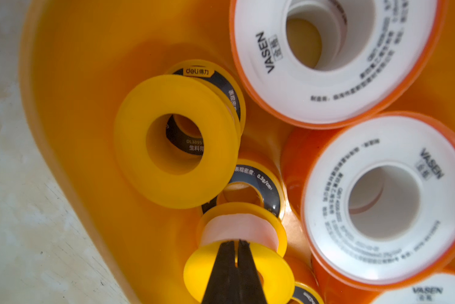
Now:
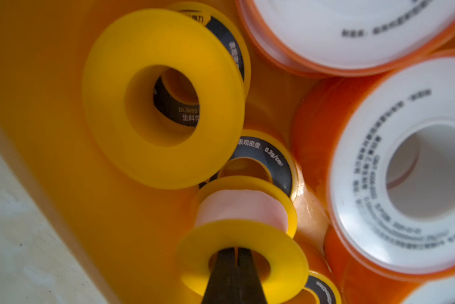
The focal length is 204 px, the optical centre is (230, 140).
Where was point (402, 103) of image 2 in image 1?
[357, 148]
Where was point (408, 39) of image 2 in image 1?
[359, 103]
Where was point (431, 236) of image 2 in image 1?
[387, 253]
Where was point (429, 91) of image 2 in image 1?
[378, 140]
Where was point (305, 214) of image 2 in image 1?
[294, 230]
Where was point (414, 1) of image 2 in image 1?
[362, 77]
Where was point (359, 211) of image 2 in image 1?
[328, 231]
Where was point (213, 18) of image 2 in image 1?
[216, 72]
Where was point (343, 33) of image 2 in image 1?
[312, 98]
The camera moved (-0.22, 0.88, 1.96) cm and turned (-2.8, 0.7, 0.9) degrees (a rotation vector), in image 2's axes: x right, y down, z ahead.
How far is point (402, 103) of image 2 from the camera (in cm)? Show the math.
Match in image 1: (357, 148)
Lens distortion: small
Without the rotation = (357, 148) rotated by (2.8, -0.7, -0.9) degrees = (354, 136)
Disparity in x = 354 - 402 = -48 px
Pixels from centre = 354 - 230 = 124 px
Depth = (focal length × move right - pixels from centre × move ahead) / disparity = (204 × (-0.22) - 124 × 1.96) / (-48) = (-44.88 - 243.04) / (-48) = -287.92 / (-48) = 6.0 cm
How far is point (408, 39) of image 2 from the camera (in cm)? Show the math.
Match in image 1: (359, 103)
Lens distortion: small, but non-square pixels can throw off triangulation
Depth ≈ 5.6 cm
